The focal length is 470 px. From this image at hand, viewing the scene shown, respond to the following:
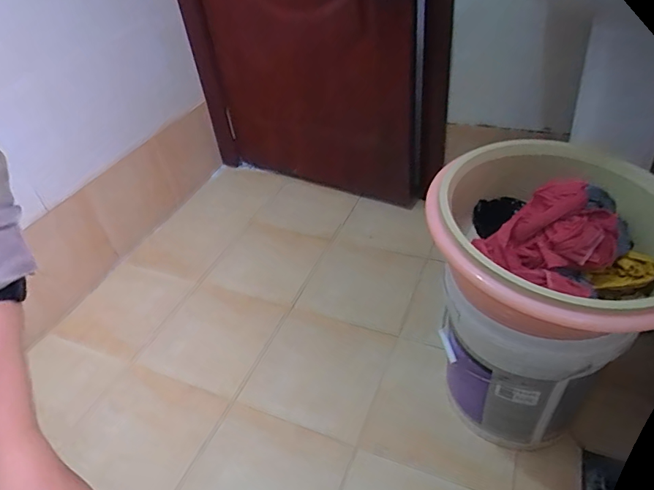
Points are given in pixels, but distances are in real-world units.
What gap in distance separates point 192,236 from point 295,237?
34.8 centimetres

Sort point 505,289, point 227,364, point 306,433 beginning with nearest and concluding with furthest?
point 505,289 < point 306,433 < point 227,364

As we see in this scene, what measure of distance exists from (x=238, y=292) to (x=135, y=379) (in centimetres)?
34.5

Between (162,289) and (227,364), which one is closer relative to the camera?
(227,364)

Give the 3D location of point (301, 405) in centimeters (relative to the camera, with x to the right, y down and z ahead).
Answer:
(-5.8, 36.8, 107.1)

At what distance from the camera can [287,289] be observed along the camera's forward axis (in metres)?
1.354

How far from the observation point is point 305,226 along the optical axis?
62.48 inches

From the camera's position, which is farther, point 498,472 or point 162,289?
point 162,289

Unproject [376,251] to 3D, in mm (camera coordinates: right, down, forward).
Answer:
(151, 19, 1434)

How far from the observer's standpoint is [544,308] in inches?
24.05

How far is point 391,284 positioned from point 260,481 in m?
0.621

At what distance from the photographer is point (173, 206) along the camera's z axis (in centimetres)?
161.8

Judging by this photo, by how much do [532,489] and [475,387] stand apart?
0.219 meters

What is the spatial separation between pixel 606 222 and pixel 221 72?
1.339 m

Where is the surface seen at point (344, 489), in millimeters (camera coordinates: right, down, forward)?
(33, 476, 911)

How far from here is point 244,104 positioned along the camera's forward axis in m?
1.686

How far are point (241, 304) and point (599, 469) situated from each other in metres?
0.907

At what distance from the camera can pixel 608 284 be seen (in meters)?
0.700

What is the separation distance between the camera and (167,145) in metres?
1.586

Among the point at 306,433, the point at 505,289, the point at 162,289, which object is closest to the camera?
the point at 505,289

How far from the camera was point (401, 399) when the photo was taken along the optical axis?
1050mm

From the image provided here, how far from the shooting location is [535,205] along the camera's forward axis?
2.384 ft

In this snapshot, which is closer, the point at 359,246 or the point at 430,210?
the point at 430,210
